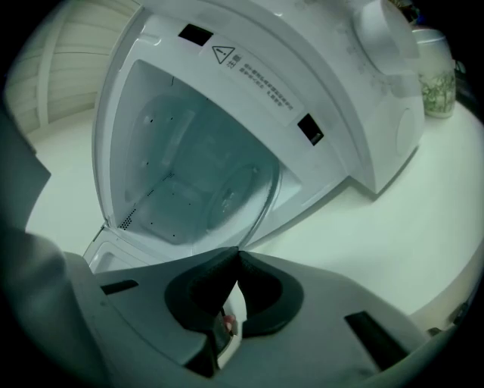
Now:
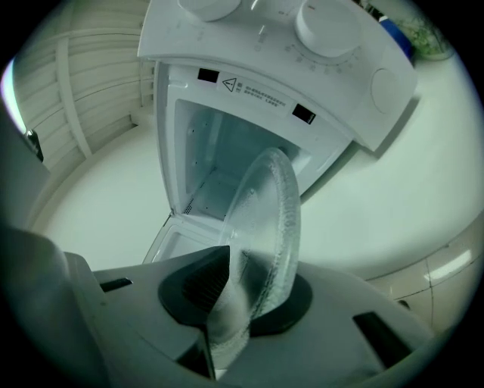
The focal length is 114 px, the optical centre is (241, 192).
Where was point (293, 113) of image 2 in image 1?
[299, 124]
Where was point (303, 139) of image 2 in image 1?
[298, 162]
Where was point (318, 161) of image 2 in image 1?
[307, 193]
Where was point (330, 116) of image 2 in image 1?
[337, 142]
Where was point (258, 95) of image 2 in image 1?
[259, 81]
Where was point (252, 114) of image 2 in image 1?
[240, 106]
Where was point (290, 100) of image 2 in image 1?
[299, 104]
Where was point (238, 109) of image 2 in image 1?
[221, 92]
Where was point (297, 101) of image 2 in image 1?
[309, 109]
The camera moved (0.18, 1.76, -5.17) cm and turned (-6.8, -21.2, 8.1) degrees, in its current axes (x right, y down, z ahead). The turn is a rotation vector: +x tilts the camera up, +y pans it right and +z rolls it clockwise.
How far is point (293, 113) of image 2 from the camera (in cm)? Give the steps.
Match in image 1: (299, 124)
Lens distortion: too large to triangulate
Depth by eye ≈ 9.7 cm
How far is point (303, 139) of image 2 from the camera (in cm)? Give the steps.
Match in image 1: (298, 162)
Lens distortion: too large to triangulate
Depth by eye ≈ 11.3 cm
